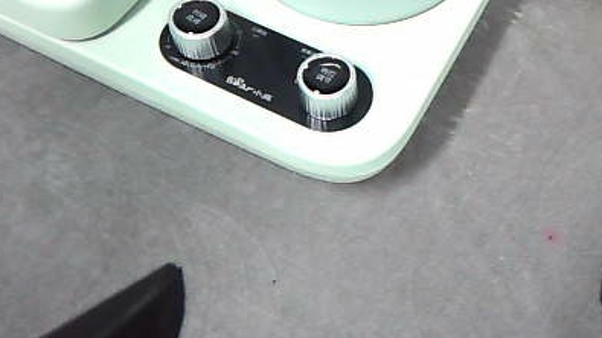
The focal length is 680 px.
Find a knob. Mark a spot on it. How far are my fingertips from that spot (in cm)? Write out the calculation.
Where the fingertips would meet: pixel (398, 284), depth ≈ 12.3 cm
Knob: pixel (325, 76), depth ≈ 38.0 cm
Ahead = object depth − fingertip depth = 38.0 − 12.3 = 25.7 cm
Right of the fingertips ≈ -3.8 cm
Down from the fingertips ≈ -5.3 cm
Straight-line distance = √(ahead² + right² + down²) = √(25.7² + (-3.8)² + (-5.3)²) = 26.5 cm
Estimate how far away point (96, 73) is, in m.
0.418
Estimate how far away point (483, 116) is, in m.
0.459
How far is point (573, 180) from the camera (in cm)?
43.5
